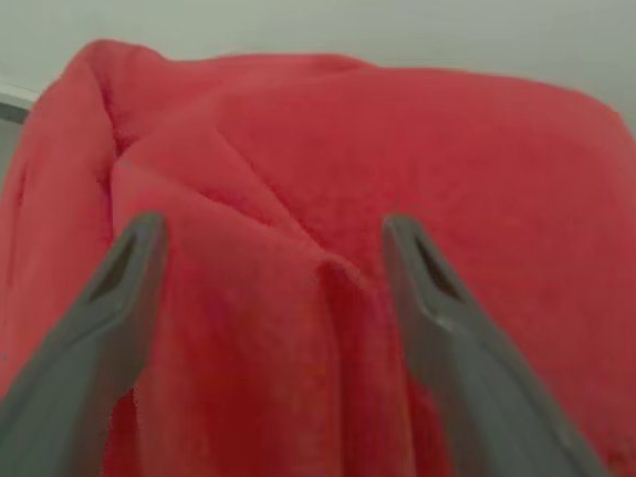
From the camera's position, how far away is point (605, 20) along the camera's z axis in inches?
15.77

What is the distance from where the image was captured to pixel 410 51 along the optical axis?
46.2cm

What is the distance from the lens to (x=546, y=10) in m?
0.406

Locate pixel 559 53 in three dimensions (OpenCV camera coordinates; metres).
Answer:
(0.186, -0.144, 0.428)

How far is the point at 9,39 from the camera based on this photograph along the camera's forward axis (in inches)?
23.55

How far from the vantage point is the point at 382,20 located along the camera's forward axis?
1.470 feet

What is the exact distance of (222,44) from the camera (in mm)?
512

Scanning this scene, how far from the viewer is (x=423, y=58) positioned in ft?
1.524

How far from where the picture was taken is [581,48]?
1.382 feet
